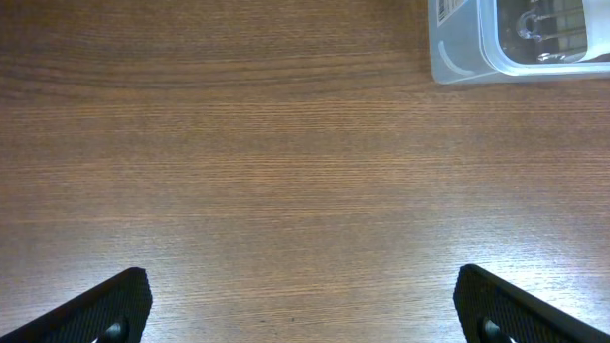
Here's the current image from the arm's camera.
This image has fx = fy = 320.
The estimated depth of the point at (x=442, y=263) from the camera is 284 millimetres.
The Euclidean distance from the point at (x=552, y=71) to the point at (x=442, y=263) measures 173 millimetres.
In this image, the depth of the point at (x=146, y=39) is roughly 260 millimetres.
